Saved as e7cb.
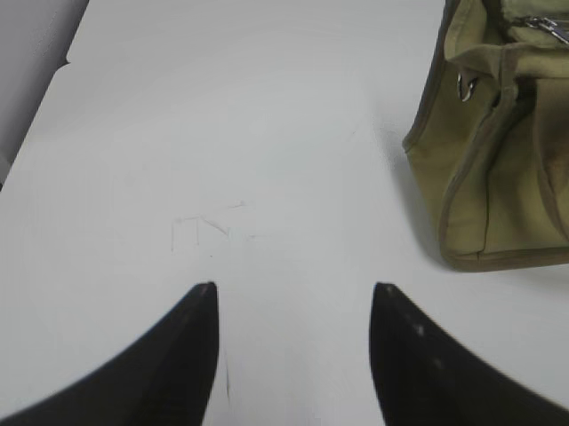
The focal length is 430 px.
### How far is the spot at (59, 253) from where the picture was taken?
316 millimeters.

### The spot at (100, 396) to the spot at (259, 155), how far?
320 millimeters.

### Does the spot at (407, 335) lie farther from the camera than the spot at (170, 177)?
No.

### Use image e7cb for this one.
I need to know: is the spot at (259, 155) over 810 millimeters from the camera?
No.

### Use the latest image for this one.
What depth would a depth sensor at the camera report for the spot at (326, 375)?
260 millimeters.

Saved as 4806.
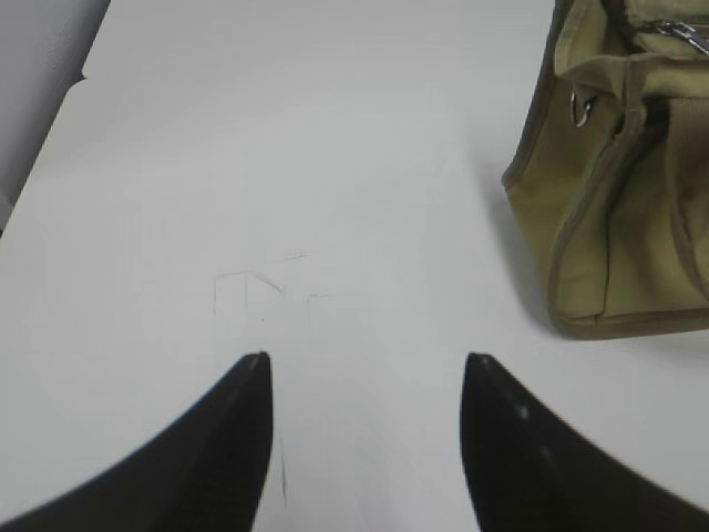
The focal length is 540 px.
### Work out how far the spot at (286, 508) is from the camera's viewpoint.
249 millimeters.

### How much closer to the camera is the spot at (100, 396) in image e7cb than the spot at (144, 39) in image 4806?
454 millimeters.

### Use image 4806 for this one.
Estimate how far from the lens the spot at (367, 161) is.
401 millimeters.

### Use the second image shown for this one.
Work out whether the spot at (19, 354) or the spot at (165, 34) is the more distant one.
The spot at (165, 34).

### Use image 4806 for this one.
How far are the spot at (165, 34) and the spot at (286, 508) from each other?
452 millimeters.

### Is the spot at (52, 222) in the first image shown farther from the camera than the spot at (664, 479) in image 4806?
Yes.

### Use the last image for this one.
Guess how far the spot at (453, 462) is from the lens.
262 millimeters.

